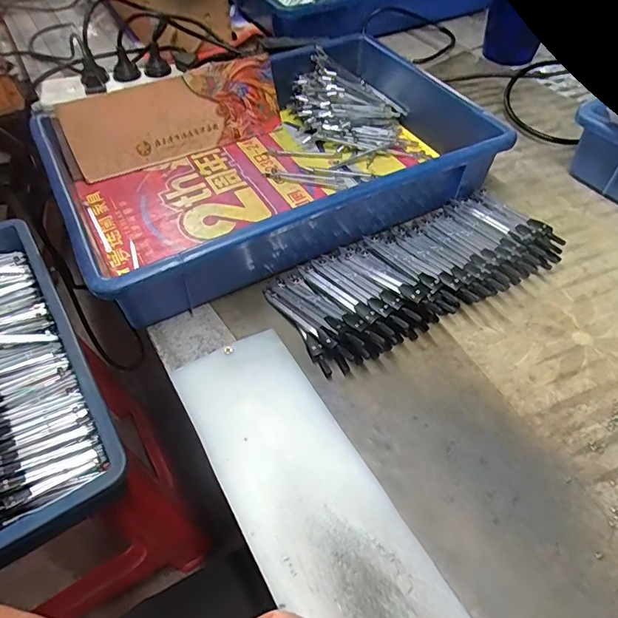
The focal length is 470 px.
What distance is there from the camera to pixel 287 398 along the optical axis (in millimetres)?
354

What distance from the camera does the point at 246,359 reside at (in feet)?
1.230

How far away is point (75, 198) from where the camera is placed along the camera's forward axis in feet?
1.568

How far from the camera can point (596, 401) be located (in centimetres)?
36.5

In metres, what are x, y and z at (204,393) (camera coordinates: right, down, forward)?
(-0.080, 0.065, 0.355)

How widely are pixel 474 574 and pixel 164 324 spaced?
301 mm

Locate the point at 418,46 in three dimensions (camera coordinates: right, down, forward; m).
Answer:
(0.169, -0.407, 0.722)

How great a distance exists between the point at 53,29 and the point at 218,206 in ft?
1.314

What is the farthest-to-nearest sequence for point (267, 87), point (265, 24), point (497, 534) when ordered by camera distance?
point (265, 24)
point (267, 87)
point (497, 534)

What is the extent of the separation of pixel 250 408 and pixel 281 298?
0.355 feet

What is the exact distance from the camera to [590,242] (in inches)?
18.48

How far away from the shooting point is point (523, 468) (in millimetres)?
331

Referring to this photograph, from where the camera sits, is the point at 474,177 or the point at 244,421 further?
the point at 474,177

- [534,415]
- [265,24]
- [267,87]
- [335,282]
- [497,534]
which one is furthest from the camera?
[265,24]

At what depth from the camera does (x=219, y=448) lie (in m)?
0.331

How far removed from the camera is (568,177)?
1.734 ft

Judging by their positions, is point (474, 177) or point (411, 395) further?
point (474, 177)

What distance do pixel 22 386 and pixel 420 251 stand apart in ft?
1.485

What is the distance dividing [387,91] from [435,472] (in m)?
0.455

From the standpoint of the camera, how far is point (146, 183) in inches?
20.27

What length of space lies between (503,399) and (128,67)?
1.867 feet

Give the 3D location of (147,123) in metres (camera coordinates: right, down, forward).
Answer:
(-0.175, -0.201, 0.504)
